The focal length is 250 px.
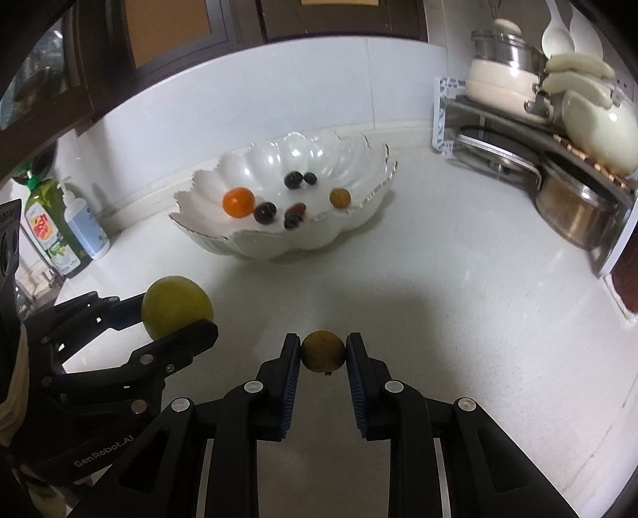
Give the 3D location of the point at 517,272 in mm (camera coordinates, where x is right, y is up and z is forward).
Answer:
(209, 1, 203)

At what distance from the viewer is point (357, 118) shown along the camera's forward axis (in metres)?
0.394

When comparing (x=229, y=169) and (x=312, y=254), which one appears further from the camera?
(x=229, y=169)

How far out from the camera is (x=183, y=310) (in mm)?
117

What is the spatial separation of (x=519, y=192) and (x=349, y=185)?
0.308 m

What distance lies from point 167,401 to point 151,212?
1.306ft

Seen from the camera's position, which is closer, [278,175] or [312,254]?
[312,254]

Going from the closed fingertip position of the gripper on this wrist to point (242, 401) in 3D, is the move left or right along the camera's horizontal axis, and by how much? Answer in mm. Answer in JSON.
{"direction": "left", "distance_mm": 27}

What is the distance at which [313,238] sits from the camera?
0.213 meters

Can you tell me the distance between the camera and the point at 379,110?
0.389 meters

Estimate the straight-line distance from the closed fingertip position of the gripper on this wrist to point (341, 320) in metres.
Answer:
0.071

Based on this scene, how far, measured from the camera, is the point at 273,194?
34.3cm

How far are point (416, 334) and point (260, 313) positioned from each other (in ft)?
0.439

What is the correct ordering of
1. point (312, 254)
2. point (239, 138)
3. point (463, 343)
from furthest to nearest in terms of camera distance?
point (239, 138)
point (312, 254)
point (463, 343)

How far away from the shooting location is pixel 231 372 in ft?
0.582

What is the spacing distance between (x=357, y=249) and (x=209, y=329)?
0.570ft

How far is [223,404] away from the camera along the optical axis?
6.6 centimetres

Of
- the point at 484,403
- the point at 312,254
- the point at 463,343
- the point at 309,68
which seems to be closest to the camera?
the point at 484,403

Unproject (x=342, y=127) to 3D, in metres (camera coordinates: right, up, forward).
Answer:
(0.037, 0.275, 0.403)

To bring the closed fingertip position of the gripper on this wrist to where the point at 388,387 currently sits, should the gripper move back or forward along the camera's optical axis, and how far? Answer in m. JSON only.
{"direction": "back", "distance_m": 0.053}

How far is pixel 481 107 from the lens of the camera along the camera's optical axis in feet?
0.844

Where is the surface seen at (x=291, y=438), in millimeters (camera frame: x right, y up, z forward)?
(-21, -112, 139)

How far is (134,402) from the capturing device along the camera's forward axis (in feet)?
0.209

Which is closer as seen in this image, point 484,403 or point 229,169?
point 484,403

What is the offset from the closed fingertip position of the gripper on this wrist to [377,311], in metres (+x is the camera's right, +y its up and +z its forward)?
(0.045, 0.005, 0.072)

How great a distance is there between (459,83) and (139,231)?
671 millimetres

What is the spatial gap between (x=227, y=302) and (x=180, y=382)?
0.092 m
